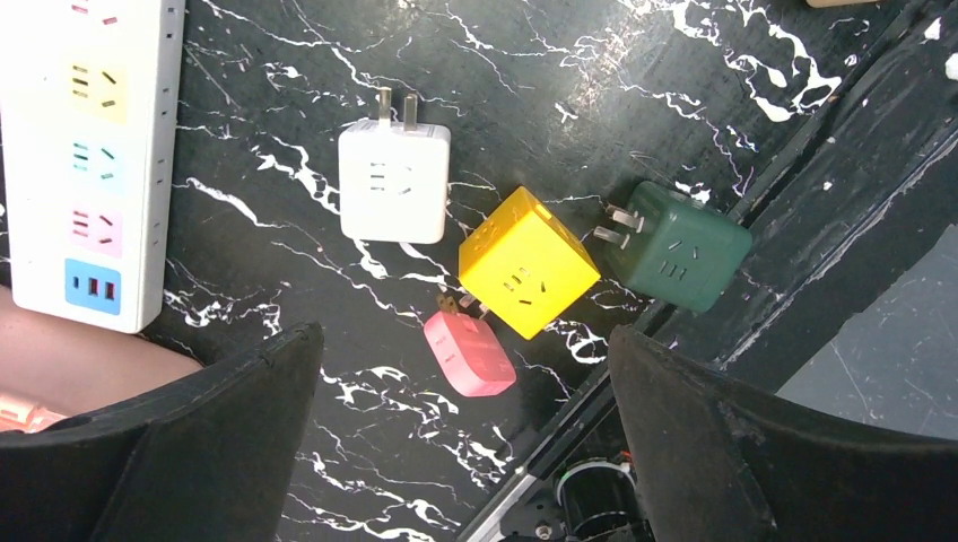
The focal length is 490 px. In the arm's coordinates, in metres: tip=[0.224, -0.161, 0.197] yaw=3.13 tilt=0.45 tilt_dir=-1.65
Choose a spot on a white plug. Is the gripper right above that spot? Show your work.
White plug: pixel (395, 181)
Where the gripper would land: (456, 185)
Error right in the picture ≈ -0.031 m
Error up in the picture ≈ 0.017 m
Picture right, in the arm's axes = (cos(yaw), sin(yaw)) = (cos(3.13), sin(3.13)) = (-1.000, 0.012)
Picture up, in the arm's axes = (-sin(yaw), cos(yaw)) = (-0.012, -1.000)
Move = error right · picture right + error up · picture up = -0.031 · (-1.000, 0.012) + 0.017 · (-0.012, -1.000) = (0.031, -0.017) m
New position = tip + move = (0.224, -0.161) + (0.031, -0.017) = (0.255, -0.178) m
Length of the move = √(0.031² + (-0.017)²) = 0.035 m
Lined up (within 0.02 m)? 0.035 ≥ 0.02, so no
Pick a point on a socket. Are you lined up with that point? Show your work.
Socket: pixel (90, 158)
Where the gripper would land: (456, 185)
Error right in the picture ≈ -0.206 m
Error up in the picture ≈ 0.024 m
Picture right, in the arm's axes = (cos(yaw), sin(yaw)) = (cos(3.13), sin(3.13)) = (-1.000, 0.012)
Picture up, in the arm's axes = (-sin(yaw), cos(yaw)) = (-0.012, -1.000)
Move = error right · picture right + error up · picture up = -0.206 · (-1.000, 0.012) + 0.024 · (-0.012, -1.000) = (0.206, -0.026) m
New position = tip + move = (0.224, -0.161) + (0.206, -0.026) = (0.430, -0.187) m
Length of the move = √(0.206² + (-0.026)²) = 0.208 m
Lined up (within 0.02 m)? 0.208 ≥ 0.02, so no
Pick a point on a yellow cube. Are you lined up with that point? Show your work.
Yellow cube: pixel (525, 260)
Where the gripper would land: (456, 185)
Error right in the picture ≈ 0.038 m
Error up in the picture ≈ -0.028 m
Picture right, in the arm's axes = (cos(yaw), sin(yaw)) = (cos(3.13), sin(3.13)) = (-1.000, 0.012)
Picture up, in the arm's axes = (-sin(yaw), cos(yaw)) = (-0.012, -1.000)
Move = error right · picture right + error up · picture up = 0.038 · (-1.000, 0.012) + (-0.028) · (-0.012, -1.000) = (-0.038, 0.028) m
New position = tip + move = (0.224, -0.161) + (-0.038, 0.028) = (0.186, -0.133) m
Length of the move = √((-0.038)² + 0.028²) = 0.047 m
Lined up (within 0.02 m)? 0.047 ≥ 0.02, so no
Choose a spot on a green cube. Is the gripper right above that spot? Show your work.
Green cube: pixel (678, 243)
Where the gripper would land: (456, 185)
Error right in the picture ≈ 0.124 m
Error up in the picture ≈ -0.019 m
Picture right, in the arm's axes = (cos(yaw), sin(yaw)) = (cos(3.13), sin(3.13)) = (-1.000, 0.012)
Picture up, in the arm's axes = (-sin(yaw), cos(yaw)) = (-0.012, -1.000)
Move = error right · picture right + error up · picture up = 0.124 · (-1.000, 0.012) + (-0.019) · (-0.012, -1.000) = (-0.124, 0.020) m
New position = tip + move = (0.224, -0.161) + (-0.124, 0.020) = (0.100, -0.141) m
Length of the move = √((-0.124)² + 0.020²) = 0.126 m
Lined up (within 0.02 m)? 0.126 ≥ 0.02, so no
